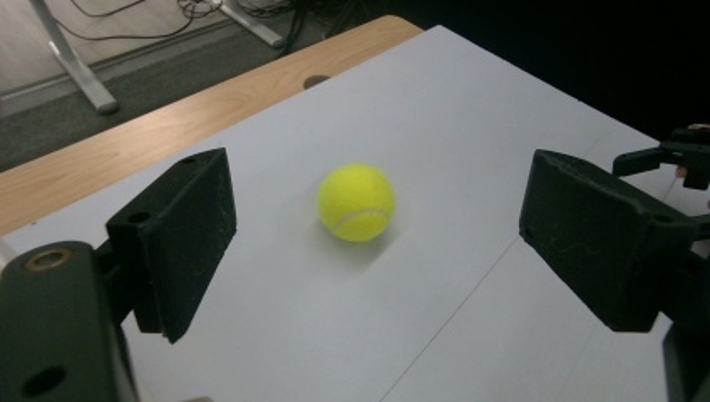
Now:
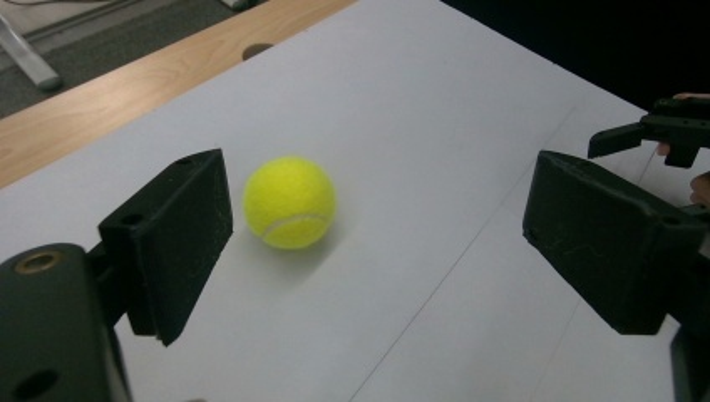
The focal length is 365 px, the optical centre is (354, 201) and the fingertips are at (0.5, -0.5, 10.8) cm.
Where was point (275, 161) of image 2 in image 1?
[346, 166]
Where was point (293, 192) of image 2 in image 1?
[364, 190]
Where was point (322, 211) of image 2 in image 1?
[386, 208]
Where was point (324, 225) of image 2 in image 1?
[386, 221]
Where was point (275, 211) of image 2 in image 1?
[349, 205]
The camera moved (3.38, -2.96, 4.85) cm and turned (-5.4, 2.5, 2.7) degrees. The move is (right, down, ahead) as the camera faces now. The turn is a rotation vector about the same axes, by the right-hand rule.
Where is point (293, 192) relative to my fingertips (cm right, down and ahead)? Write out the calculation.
Match in image 1: (364, 190)
Lens distortion: small
Corrected for the turn = (364, 190) rotated by (5.4, -2.5, -2.7) degrees = (347, 155)
Disparity in x = 347 - 293 = 54 px
Pixels from centre = 347 - 354 = -7 px
Depth = (focal length * move right - pixels from centre * move ahead) / disparity = (365 * 3.38 - (-7) * 4.85) / 54 = (1233.7 - (-33.95)) / 54 = 1267.65 / 54 = 23.5 cm
Right of the camera = (x - centre x) * depth / focal length = (293 - 354) * 23.5 / 365 = -3.9 cm
Down from the camera = (y - centre y) * depth / focal length = (192 - 201) * 23.5 / 365 = -0.6 cm
Offset = (right, down, depth) - fingertips = (-3.9, -0.6, 23.5) - (0.5, -0.5, 10.8) = (-4.4, -0.1, 12.7) cm
Would the fingertips close on that exact spot? no
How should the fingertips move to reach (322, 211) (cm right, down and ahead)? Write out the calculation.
Match in image 1: (386, 208)
Lens distortion: small
Corrected for the turn = (386, 208) rotated by (5.4, -2.5, -2.7) degrees = (370, 172)
Disparity in x = 370 - 322 = 48 px
Pixels from centre = 370 - 354 = 16 px
Depth = (focal length * move right - pixels from centre * move ahead) / disparity = (365 * 3.38 - 16 * 4.85) / 48 = (1233.7 - 77.6) / 48 = 1156.1 / 48 = 24.1 cm
Right of the camera = (x - centre x) * depth / focal length = (322 - 354) * 24.1 / 365 = -2.1 cm
Down from the camera = (y - centre y) * depth / focal length = (211 - 201) * 24.1 / 365 = 0.7 cm
Offset = (right, down, depth) - fingertips = (-2.1, 0.7, 24.1) - (0.5, -0.5, 10.8) = (-2.6, 1.2, 13.3) cm
Would the fingertips close on that exact spot? no
